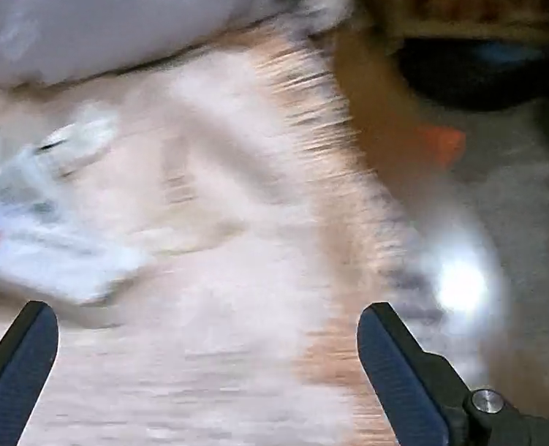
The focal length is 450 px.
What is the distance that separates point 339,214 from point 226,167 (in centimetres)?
8.4

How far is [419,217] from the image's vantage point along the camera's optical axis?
269mm

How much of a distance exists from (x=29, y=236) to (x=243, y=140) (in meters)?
0.150

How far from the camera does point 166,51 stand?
1.206 feet

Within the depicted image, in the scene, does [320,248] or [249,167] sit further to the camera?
[249,167]

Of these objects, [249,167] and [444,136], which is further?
[444,136]

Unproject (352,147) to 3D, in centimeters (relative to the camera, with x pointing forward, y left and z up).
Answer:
(31.1, -5.6, 5.2)

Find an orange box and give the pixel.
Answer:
(442, 143)

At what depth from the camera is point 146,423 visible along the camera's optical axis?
18.4 centimetres

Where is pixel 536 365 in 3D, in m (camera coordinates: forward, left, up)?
(0.201, -0.140, -0.076)

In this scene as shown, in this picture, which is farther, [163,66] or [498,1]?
[498,1]

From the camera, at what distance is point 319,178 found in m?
0.270

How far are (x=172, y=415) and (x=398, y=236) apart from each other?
0.143 meters

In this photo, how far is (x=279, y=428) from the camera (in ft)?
0.598

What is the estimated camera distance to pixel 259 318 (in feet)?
0.732

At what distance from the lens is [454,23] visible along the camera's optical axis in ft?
2.966

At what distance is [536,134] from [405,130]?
2.969 ft

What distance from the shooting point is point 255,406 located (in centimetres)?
19.0
